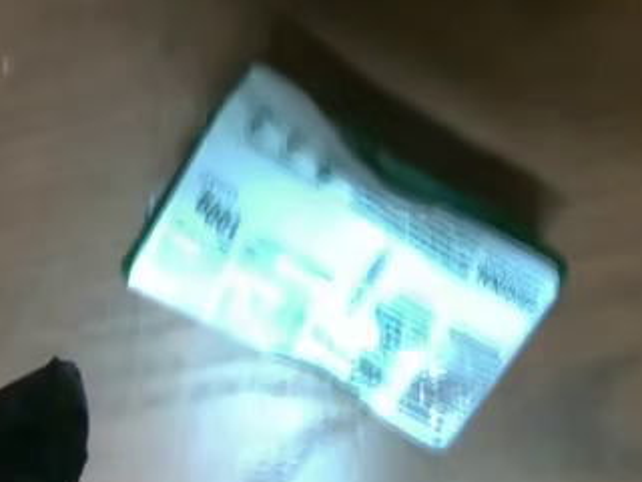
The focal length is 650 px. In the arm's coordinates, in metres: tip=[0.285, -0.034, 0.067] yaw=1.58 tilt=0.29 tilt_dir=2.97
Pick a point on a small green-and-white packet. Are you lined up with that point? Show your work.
Small green-and-white packet: at (342, 288)
Where the gripper would land: (382, 308)
Error right in the picture: about -0.009 m
Error up in the picture: about 0.004 m
Picture right, in the arm's axes = (cos(yaw), sin(yaw)) = (cos(1.58), sin(1.58)) = (-0.009, 1.000)
Picture up, in the arm's axes = (-sin(yaw), cos(yaw)) = (-1.000, -0.009)
Move = error right * picture right + error up * picture up = -0.009 * (-0.009, 1.000) + 0.004 * (-1.000, -0.009) = (-0.004, -0.009) m
New position = tip + move = (0.285, -0.034) + (-0.004, -0.009) = (0.281, -0.043) m
Distance to move = sqrt((-0.004)^2 + (-0.009)^2) = 0.010 m
Lined up (within 0.02 m)? 0.010 < 0.02, so yes
